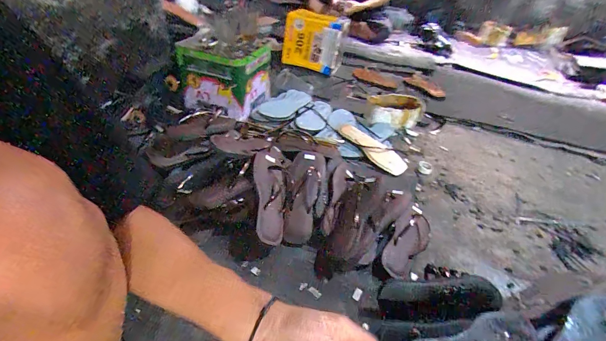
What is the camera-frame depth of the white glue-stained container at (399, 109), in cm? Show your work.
Opposite edges: (367, 104), (425, 109)
Actual size parallel to the image plane ~ 21.5 cm
Size in pixels = sqrt((425 - 367)**2 + (109 - 104)**2) = 58 px
Focal length ~ 300 px
Depth = focal length * actual size / size in pixels = 300 * 21.5 / 58 = 111.2 cm
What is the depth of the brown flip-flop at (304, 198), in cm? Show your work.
Opposite edges: (308, 151), (302, 245)
Actual size parallel to the image plane ~ 22.0 cm
Size in pixels = sqrt((308 - 302)**2 + (245 - 151)**2) = 94 px
Depth = focal length * actual size / size in pixels = 300 * 22.0 / 94 = 70.2 cm
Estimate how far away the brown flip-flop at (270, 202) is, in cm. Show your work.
Opposite edges: (266, 149), (272, 246)
Actual size parallel to the image plane ~ 22.0 cm
Size in pixels = sqrt((272 - 266)**2 + (246 - 149)**2) = 97 px
Depth = focal length * actual size / size in pixels = 300 * 22.0 / 97 = 68.0 cm
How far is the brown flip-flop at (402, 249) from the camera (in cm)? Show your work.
Opposite edges: (421, 213), (390, 277)
Actual size parallel to the image plane ~ 15.5 cm
Size in pixels = sqrt((421 - 390)**2 + (277 - 213)**2) = 71 px
Depth = focal length * actual size / size in pixels = 300 * 15.5 / 71 = 65.5 cm
